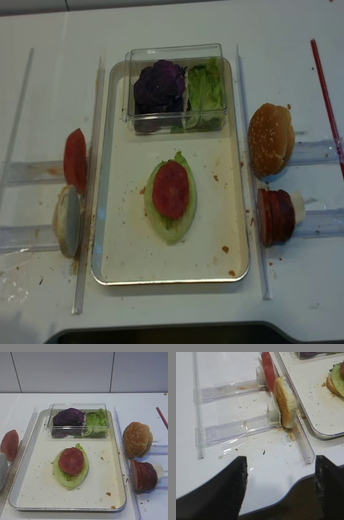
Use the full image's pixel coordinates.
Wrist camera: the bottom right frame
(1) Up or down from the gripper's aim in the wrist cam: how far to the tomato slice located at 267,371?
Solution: 5.1 centimeters up
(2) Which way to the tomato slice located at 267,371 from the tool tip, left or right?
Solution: left
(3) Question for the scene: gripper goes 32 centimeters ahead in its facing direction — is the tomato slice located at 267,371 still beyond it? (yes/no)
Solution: no
